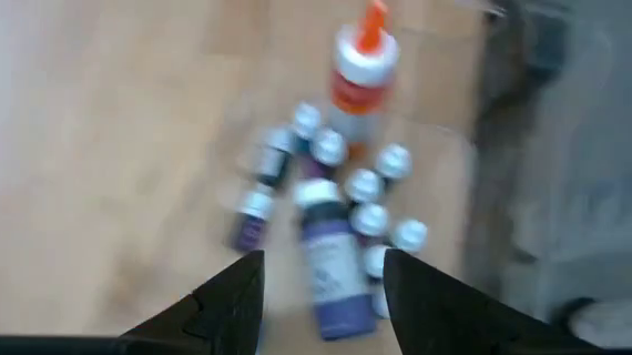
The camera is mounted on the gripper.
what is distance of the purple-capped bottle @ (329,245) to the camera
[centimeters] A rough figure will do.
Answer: It's about 20 centimeters away.
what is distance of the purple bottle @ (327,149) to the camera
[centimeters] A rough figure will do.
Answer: It's about 22 centimeters away.
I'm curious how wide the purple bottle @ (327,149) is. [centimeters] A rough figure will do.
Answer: 2 centimeters, roughly.
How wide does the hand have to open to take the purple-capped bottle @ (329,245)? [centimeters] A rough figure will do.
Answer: Approximately 3 centimeters.
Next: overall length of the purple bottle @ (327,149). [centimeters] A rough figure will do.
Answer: close to 3 centimeters
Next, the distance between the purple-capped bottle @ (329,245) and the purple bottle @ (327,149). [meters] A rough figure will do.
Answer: Close to 0.06 meters.
